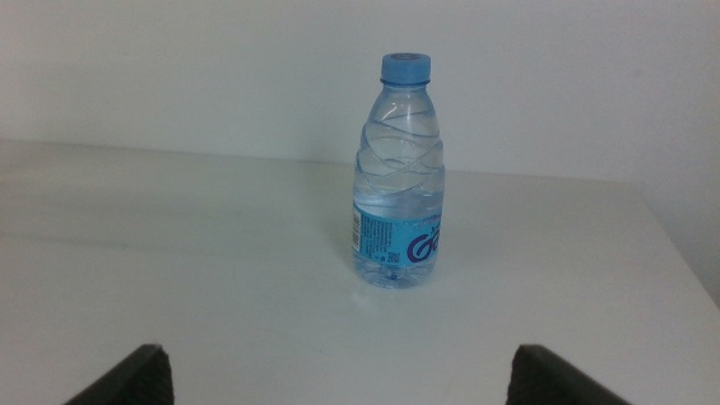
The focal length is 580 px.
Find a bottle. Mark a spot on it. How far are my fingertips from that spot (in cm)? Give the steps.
Where the fingertips would meet: at (344, 383), depth ≈ 11.9 cm
Bottle: at (398, 189), depth ≈ 38.8 cm
Ahead = object depth - fingertip depth = 38.8 - 11.9 = 26.9 cm
Right of the fingertips ≈ 5.1 cm
Down from the fingertips ≈ -5.9 cm
Distance = √(ahead² + right² + down²) = √(26.9² + 5.1² + (-5.9)²) = 28.0 cm
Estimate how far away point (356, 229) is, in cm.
42.3
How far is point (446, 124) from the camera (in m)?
0.607
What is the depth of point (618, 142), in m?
0.582
